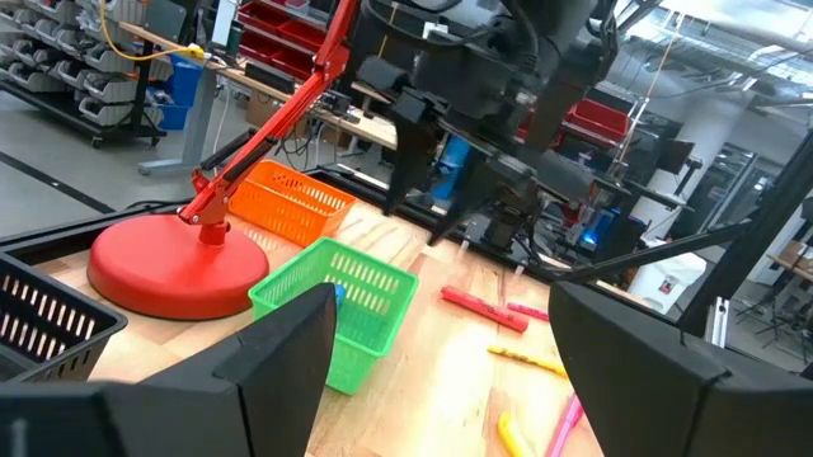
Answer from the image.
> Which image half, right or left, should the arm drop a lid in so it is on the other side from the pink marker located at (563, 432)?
left
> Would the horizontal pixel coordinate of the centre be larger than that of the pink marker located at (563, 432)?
no
